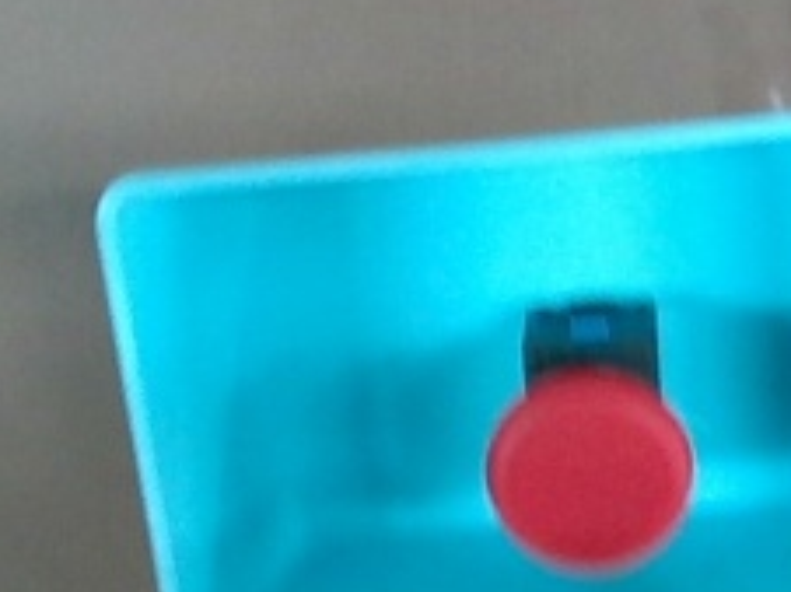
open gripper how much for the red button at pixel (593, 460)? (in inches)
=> About 1.5 in.
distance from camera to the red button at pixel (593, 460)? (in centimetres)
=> About 26.1 cm.
